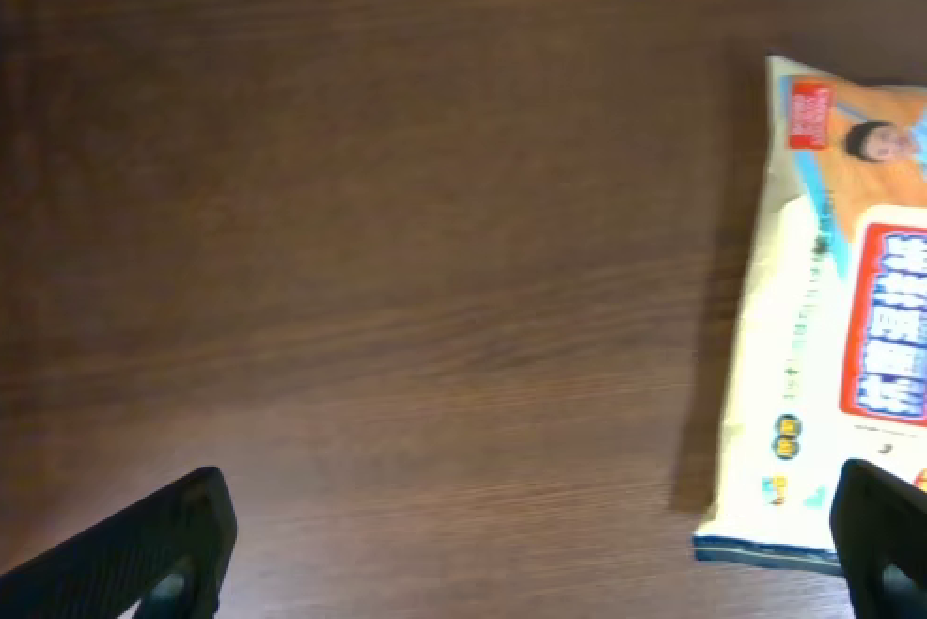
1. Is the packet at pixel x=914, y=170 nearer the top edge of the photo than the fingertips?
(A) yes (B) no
A
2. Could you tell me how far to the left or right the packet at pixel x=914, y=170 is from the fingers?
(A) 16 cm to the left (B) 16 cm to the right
B
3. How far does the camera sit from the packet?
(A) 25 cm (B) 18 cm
A
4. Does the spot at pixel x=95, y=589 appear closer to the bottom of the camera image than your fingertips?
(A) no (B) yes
B
